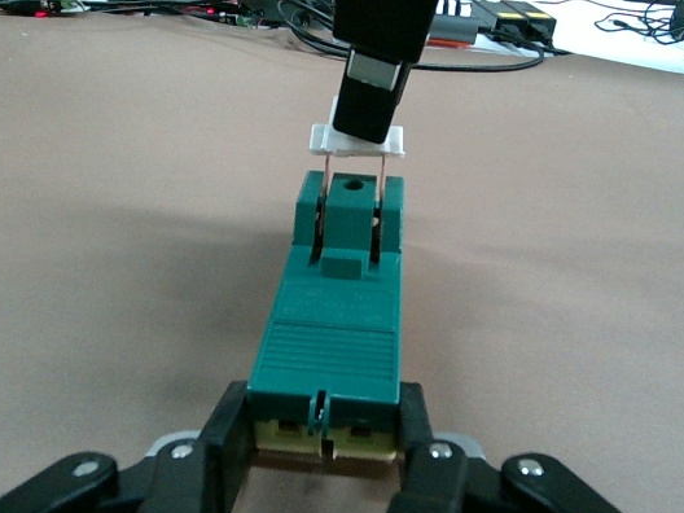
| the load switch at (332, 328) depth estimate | 6 inches |
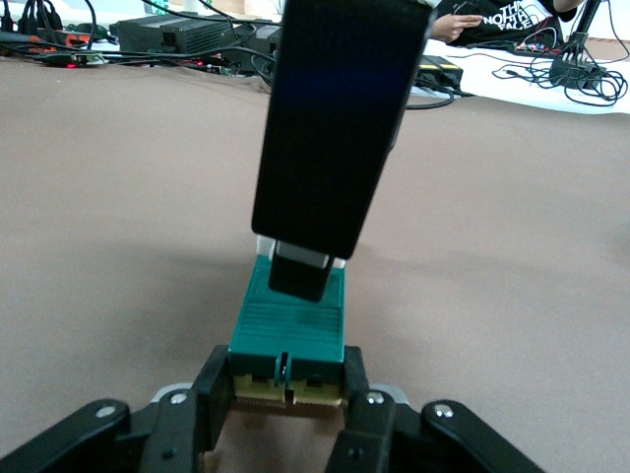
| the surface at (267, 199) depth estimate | 5 inches |
